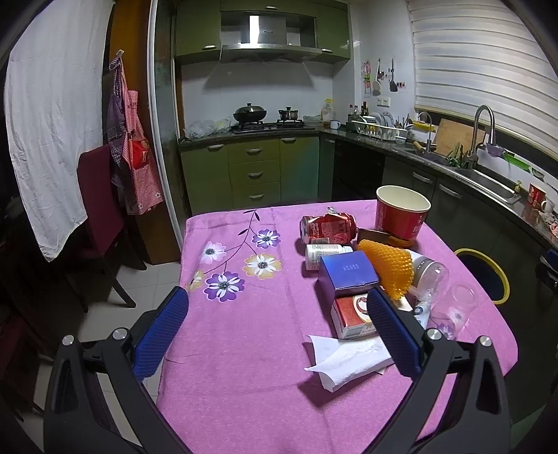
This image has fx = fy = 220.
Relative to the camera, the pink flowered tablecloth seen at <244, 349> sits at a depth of 258 millimetres.
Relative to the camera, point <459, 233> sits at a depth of 724 millimetres.
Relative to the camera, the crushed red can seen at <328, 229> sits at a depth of 427 millimetres.
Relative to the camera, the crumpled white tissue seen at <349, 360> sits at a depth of 209 millimetres.
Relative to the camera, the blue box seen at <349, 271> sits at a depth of 306 millimetres.
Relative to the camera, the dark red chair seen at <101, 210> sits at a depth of 893 millimetres.
